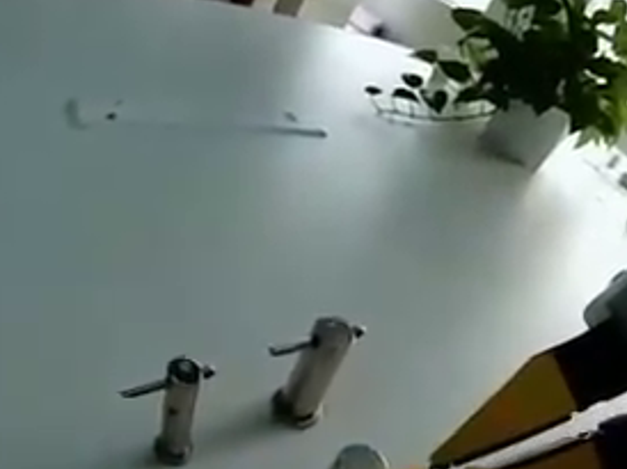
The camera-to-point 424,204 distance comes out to 52.1 cm.
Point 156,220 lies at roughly 34.2 cm from the camera.
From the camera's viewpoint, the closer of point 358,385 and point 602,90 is point 358,385.
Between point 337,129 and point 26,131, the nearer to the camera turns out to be point 26,131.
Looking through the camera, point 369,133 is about 63.5 cm away.
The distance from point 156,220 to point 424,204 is 29.8 cm.
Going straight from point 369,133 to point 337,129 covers 5.2 cm.
